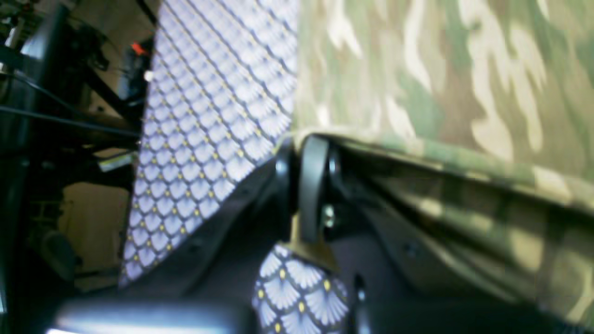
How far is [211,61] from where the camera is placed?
313 millimetres

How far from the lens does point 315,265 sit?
191 mm

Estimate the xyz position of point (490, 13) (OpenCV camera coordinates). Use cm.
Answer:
(12.3, -10.2, 16.2)

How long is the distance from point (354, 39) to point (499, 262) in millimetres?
186

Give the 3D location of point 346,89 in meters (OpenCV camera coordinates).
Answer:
(0.036, -0.065, 0.205)

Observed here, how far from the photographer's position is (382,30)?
0.20 metres

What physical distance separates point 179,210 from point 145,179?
0.09 metres

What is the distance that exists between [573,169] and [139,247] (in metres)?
0.40

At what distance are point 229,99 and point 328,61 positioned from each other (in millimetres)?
123

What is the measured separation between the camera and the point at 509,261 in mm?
116

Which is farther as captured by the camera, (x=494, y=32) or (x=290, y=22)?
(x=290, y=22)

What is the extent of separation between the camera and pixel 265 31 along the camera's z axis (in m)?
0.27

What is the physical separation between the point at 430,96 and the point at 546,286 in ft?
0.39

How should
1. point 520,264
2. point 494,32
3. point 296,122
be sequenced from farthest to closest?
point 296,122, point 494,32, point 520,264

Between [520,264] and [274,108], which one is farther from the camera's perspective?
[274,108]

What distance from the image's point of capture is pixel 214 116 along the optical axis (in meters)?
0.29

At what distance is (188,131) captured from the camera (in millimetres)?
310

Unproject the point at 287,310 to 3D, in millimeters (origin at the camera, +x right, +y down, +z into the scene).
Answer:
(-11, 109, 196)

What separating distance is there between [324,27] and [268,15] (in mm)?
84

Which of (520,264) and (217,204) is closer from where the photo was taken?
(520,264)

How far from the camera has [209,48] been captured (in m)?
0.32

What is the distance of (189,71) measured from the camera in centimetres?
33.6

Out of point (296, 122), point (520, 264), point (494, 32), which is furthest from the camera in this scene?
point (296, 122)
